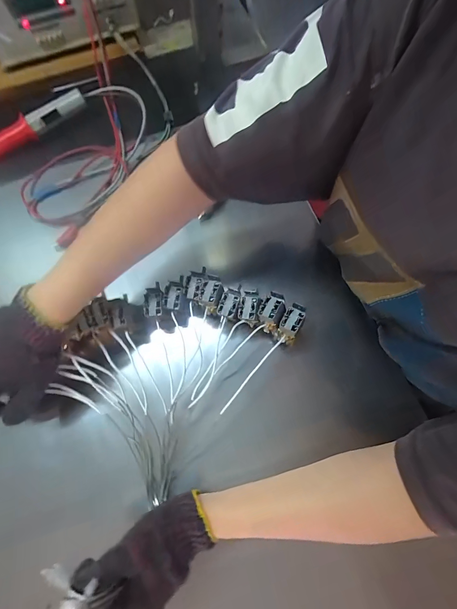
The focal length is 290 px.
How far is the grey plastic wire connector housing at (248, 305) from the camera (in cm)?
37.4
